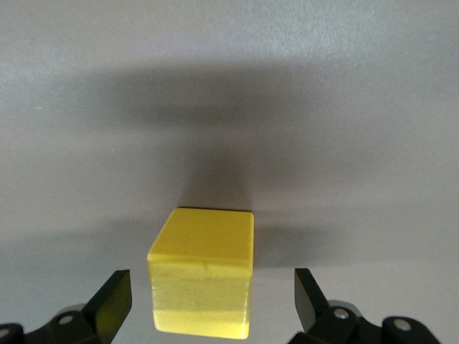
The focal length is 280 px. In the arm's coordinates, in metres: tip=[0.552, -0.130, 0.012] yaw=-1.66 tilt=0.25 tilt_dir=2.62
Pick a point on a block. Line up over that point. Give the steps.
Block: at (204, 282)
Going straight down, the gripper lands at: (213, 274)
Offset right in the picture ≈ 0.001 m
Offset up in the picture ≈ 0.016 m (measured in the arm's xy plane; from this camera angle, the point appears below the landing spot)
Picture right, in the arm's axes = (cos(yaw), sin(yaw)) = (cos(-1.66), sin(-1.66)) = (-0.089, -0.996)
Picture up, in the arm's axes = (-sin(yaw), cos(yaw)) = (0.996, -0.089)
Move = offset right × picture right + offset up × picture up = 0.001 × (-0.089, -0.996) + 0.016 × (0.996, -0.089) = (0.016, -0.002) m
Target = tip + move = (0.552, -0.130) + (0.016, -0.002) = (0.568, -0.132) m
Length of the move = √(0.016² + (-0.002)²) = 0.016 m
Lined up before moving (within 0.02 m)? 0.016 < 0.02, so yes
